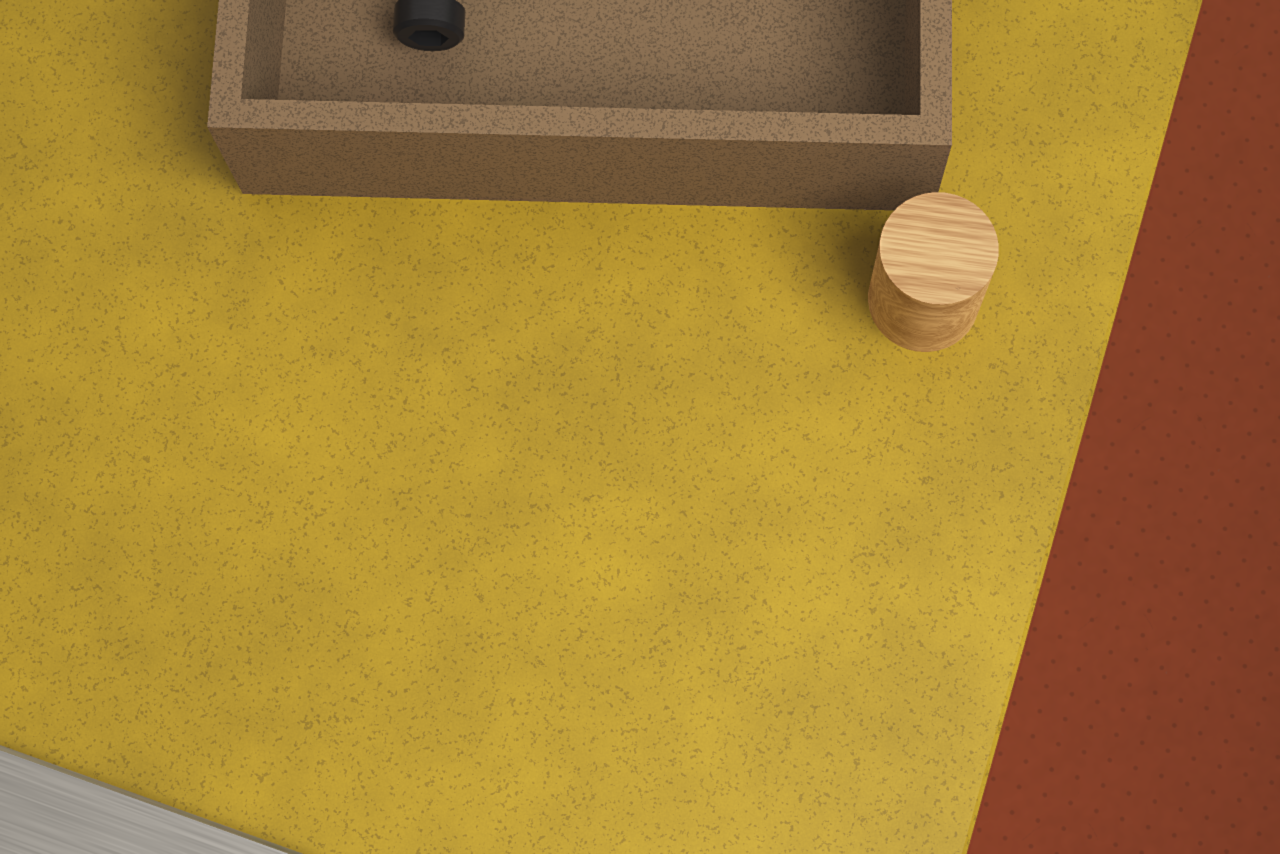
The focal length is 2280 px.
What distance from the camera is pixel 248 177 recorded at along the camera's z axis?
3.193 ft

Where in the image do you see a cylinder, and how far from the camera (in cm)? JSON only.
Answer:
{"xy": [932, 271], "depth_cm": 90.8}

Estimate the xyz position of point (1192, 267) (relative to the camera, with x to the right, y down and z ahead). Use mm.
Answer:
(475, -137, 1958)

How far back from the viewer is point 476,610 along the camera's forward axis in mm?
942

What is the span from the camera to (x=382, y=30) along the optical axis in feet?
3.308

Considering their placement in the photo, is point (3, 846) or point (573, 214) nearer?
point (3, 846)

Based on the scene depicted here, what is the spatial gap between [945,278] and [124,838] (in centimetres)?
39.7

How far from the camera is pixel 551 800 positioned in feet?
3.022

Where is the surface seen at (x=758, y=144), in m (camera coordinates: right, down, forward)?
(0.048, -0.114, 0.917)

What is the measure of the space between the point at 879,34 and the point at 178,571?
38.2 cm

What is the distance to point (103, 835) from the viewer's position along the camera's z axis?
910mm

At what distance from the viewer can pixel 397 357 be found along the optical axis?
97.2 cm

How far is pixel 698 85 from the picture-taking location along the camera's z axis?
39.29 inches

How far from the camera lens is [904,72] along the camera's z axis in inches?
39.27

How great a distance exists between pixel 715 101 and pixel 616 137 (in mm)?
94

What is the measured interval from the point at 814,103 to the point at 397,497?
250mm
